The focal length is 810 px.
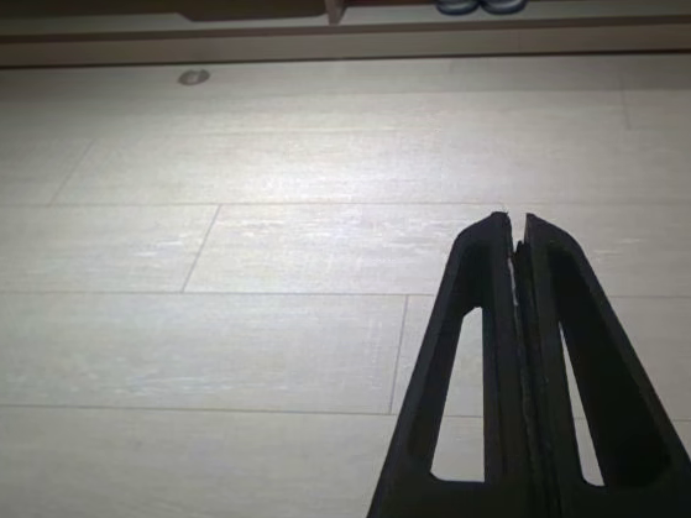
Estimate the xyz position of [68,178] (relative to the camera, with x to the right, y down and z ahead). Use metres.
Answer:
(-0.452, -0.133, 1.402)

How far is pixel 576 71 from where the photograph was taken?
144.1 centimetres

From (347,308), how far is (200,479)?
0.29 m

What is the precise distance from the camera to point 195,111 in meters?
1.51

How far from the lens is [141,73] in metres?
1.65

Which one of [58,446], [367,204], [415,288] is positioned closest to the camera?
[58,446]

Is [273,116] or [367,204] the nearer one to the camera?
[367,204]

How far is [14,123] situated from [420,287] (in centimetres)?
89.7

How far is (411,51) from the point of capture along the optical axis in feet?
5.06

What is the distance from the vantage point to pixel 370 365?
3.303ft

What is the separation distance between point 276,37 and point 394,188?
1.630ft

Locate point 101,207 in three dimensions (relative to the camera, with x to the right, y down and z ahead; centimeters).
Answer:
(-37.7, -8.2, 132.8)

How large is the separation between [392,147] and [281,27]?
399 mm

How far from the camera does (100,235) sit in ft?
4.17

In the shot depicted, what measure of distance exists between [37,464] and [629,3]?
48.89 inches

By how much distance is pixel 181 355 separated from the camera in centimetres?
106.1

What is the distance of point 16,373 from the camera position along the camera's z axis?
108.0cm

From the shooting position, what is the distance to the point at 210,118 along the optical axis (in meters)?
1.49

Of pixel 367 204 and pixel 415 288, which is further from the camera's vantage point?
pixel 367 204

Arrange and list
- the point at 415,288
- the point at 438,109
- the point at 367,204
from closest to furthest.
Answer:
1. the point at 415,288
2. the point at 367,204
3. the point at 438,109

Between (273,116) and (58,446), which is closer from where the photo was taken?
(58,446)

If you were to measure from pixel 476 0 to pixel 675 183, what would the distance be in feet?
1.83

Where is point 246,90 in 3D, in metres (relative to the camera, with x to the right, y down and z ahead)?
(-0.177, -0.313, 1.539)
